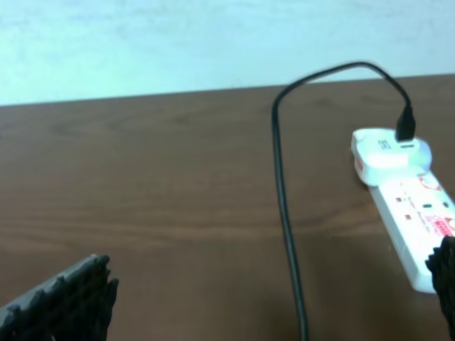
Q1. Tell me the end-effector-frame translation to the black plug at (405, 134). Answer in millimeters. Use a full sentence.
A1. The TCP reaches the black plug at (405, 134) after a tool-frame translation of 142 mm to the right, 41 mm down and 232 mm forward.

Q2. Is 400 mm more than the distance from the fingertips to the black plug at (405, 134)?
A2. Yes.

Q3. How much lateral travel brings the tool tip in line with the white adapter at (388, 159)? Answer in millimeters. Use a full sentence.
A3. Lining my fingers up with the white adapter at (388, 159) takes a sideways move of 122 mm to the right.

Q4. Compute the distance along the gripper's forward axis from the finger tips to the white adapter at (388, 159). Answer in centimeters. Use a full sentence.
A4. Along the gripper's pointing direction, the white adapter at (388, 159) lies ahead of the fingertips by 21.1 cm.

